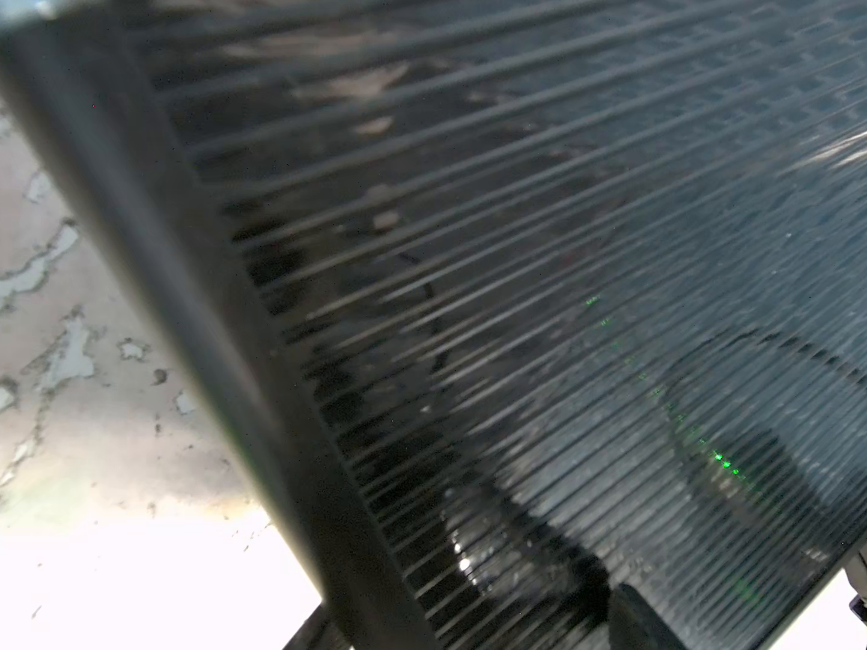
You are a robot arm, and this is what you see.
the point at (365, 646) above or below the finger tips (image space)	below
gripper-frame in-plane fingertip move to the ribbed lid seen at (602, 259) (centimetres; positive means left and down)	-2, -7
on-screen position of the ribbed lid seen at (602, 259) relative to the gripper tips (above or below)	above
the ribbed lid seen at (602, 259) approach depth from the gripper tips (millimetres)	15
